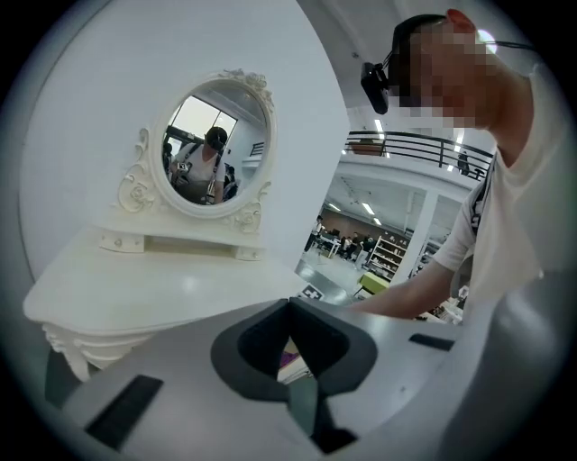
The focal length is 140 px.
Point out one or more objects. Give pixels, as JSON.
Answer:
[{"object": "oval mirror", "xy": [213, 152]}]

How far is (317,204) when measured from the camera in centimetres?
109.6

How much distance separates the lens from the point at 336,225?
5402 millimetres

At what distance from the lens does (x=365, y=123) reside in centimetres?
349.2

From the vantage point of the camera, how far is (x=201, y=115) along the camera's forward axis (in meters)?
0.40

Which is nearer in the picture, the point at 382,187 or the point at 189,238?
the point at 189,238

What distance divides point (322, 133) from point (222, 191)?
2.549ft

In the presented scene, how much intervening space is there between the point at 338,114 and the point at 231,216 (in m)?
1.12

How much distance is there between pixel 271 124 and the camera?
1.873ft

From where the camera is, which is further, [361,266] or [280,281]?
[361,266]

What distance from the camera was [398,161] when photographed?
1953 mm

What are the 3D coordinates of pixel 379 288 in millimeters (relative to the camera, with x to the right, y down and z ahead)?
(2084, 1324, 2636)

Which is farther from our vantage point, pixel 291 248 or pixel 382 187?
pixel 382 187

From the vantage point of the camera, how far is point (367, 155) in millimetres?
2417

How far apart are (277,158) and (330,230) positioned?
16.441 ft

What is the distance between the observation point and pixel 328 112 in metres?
0.78

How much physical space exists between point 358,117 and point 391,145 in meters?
2.28

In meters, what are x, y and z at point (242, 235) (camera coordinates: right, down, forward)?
(-0.247, 0.025, 0.716)
